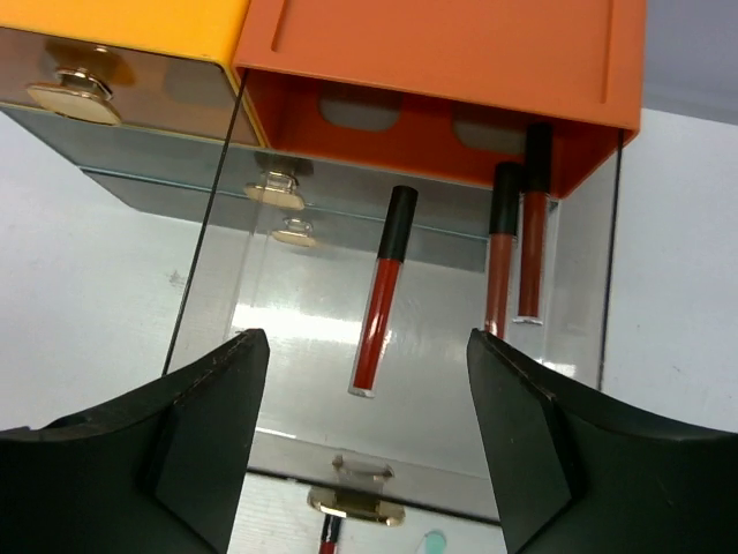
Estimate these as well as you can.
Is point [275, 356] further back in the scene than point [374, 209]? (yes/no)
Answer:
Yes
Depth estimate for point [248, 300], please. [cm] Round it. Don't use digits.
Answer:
Forty centimetres
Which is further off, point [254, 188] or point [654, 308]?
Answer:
Point [654, 308]
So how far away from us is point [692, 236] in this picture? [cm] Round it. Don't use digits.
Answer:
Forty centimetres
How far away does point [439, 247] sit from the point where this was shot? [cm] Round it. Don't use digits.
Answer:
Thirty-five centimetres
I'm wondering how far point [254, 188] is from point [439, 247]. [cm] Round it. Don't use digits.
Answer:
Fifteen centimetres
